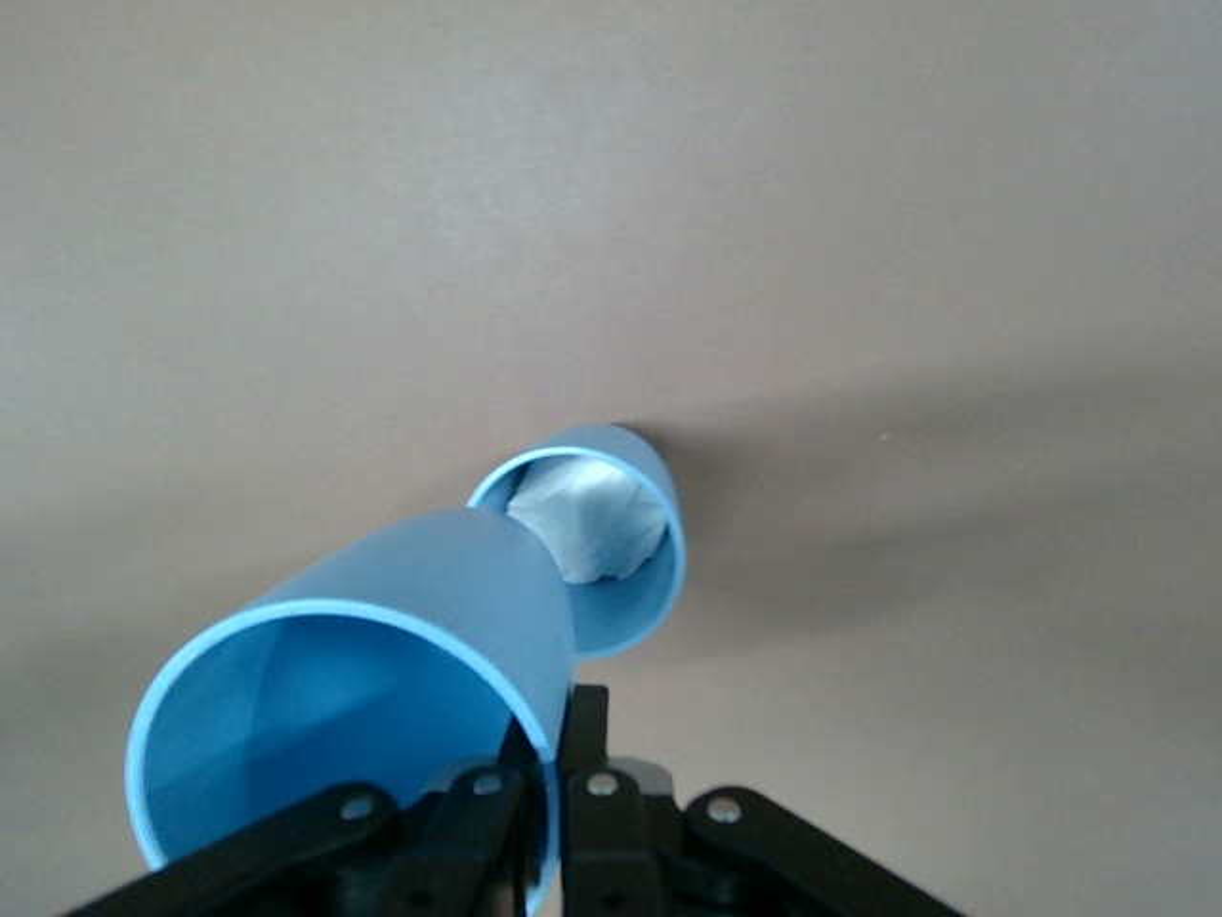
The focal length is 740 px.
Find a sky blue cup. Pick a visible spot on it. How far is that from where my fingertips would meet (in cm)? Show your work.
Where the fingertips would meet: pixel (567, 730), depth ≈ 16.4 cm
Sky blue cup: pixel (379, 669), depth ≈ 18.2 cm
Forward = object depth − fingertip depth = 18.2 − 16.4 = 1.8 cm
Right of the fingertips ≈ -4.8 cm
Down from the fingertips ≈ -0.8 cm
Distance = √(forward² + right² + down²) = √(1.8² + (-4.8)² + (-0.8)²) = 5.2 cm
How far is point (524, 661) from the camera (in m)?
0.128
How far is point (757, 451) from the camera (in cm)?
34.5
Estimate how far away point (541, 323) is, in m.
0.342
